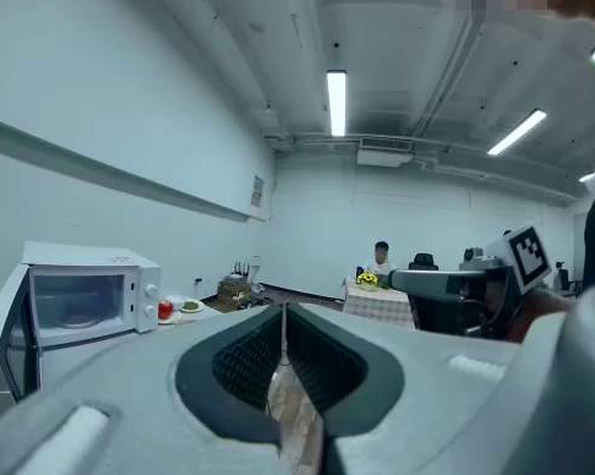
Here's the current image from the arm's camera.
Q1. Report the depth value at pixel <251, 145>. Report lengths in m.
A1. Roughly 2.897 metres from the viewpoint.

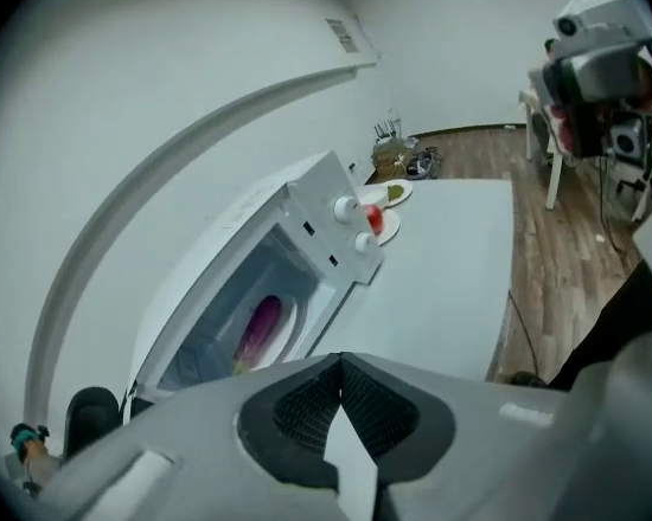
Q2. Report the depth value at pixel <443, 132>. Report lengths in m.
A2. Roughly 2.383 metres from the viewpoint.

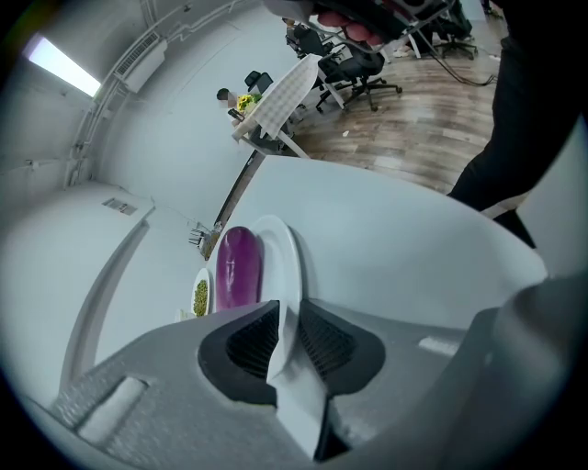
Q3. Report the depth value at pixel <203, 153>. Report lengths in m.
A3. Roughly 2.413 metres from the viewpoint.

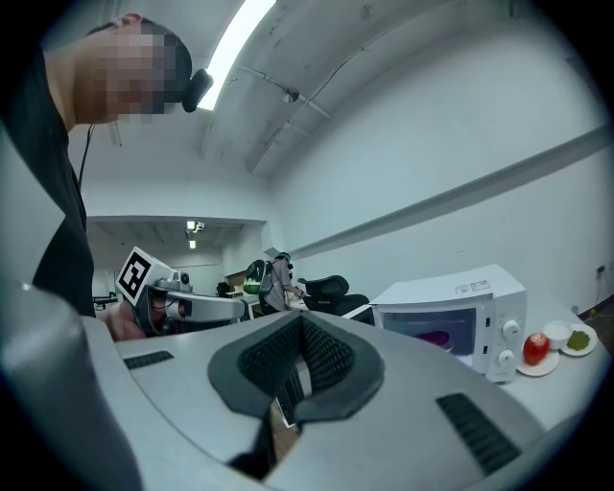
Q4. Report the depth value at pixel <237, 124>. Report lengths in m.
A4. Roughly 1.686 metres from the viewpoint.

